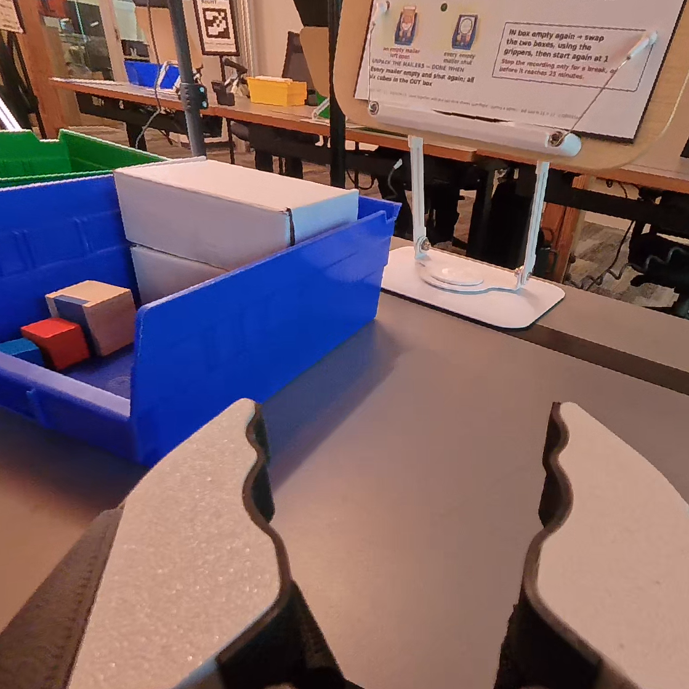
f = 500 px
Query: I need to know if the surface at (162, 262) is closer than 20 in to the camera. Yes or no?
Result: yes
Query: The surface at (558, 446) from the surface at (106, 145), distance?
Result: 24.0 in
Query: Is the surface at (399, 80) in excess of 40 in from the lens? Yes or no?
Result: no
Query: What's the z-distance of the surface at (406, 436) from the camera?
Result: 12.5 in
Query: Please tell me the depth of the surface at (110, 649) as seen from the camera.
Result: 2.5 in
